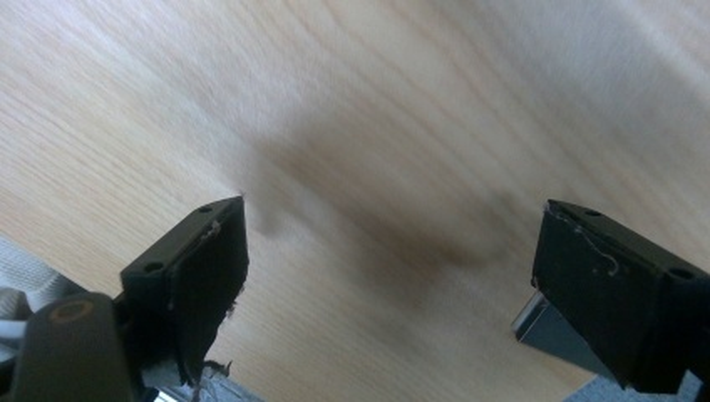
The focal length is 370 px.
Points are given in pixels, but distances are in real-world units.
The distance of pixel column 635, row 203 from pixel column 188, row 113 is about 0.131 m.
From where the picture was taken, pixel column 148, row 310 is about 0.061 m away.
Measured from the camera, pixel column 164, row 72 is 0.099 m away.
